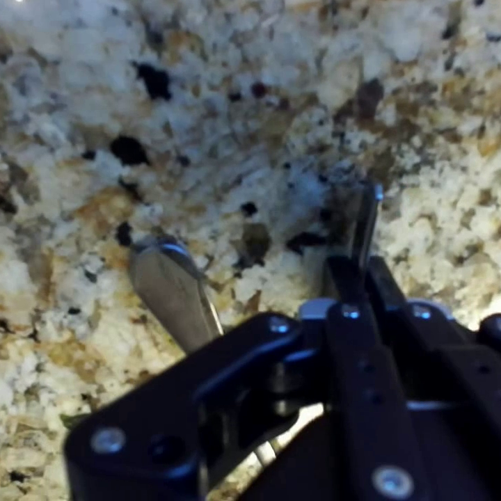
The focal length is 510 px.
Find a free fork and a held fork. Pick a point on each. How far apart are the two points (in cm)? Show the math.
Free fork: pixel (172, 293), depth: about 16.6 cm
Held fork: pixel (368, 227), depth: about 16.0 cm
Offset in the image plane: about 6.6 cm
Depth offset = 16.6 - 16.0 = 0.6 cm
Total distance = sqrt(offset in the image plane^2 + depth offset^2) = sqrt(6.6^2 + 0.6^2) = 6.6 cm
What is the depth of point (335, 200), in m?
0.163
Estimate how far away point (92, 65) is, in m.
0.145
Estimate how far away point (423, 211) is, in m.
0.166
